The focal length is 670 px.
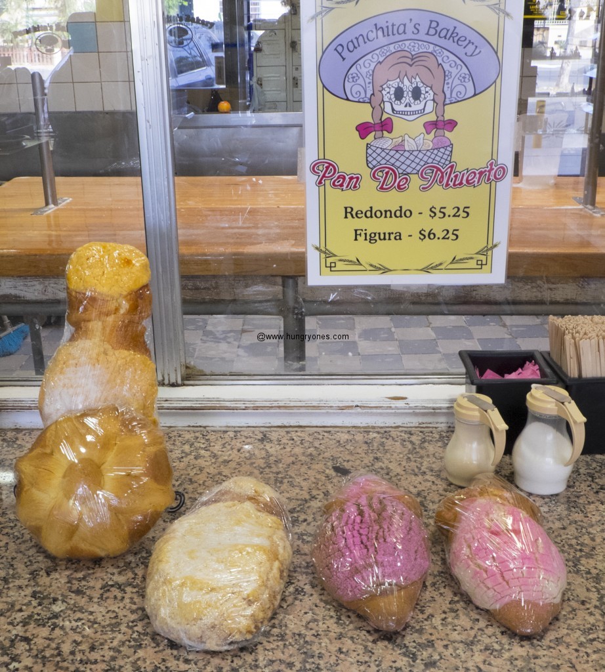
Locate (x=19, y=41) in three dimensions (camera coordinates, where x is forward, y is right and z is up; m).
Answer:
(1.06, -0.45, 0.47)

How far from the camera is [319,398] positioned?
3.79 feet

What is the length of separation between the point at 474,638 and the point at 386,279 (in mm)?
586

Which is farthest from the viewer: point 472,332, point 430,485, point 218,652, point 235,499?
point 472,332

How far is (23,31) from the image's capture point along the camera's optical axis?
1.06m

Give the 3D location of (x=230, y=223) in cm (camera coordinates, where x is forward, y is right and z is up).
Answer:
(112, -12, 19)

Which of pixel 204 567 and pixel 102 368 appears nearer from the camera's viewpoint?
pixel 204 567

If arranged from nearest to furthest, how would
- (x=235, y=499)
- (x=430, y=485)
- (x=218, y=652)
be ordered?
1. (x=218, y=652)
2. (x=235, y=499)
3. (x=430, y=485)

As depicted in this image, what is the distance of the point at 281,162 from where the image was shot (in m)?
1.05

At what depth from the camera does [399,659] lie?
67 cm

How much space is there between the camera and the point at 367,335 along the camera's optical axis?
120 cm

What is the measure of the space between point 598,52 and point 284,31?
470 mm

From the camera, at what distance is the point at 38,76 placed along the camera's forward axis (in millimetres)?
1078

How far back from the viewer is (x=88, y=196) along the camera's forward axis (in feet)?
3.73

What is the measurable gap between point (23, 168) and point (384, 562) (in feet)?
2.91

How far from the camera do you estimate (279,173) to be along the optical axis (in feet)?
3.48

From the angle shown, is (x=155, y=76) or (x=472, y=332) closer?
(x=155, y=76)

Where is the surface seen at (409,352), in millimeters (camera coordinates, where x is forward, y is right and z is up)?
(1214, 194, -30)

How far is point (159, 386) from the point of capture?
1194mm

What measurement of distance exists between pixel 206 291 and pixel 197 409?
0.20 metres

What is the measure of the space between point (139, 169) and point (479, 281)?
582 millimetres

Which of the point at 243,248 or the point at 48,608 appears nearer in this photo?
the point at 48,608

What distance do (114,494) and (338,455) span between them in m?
0.40
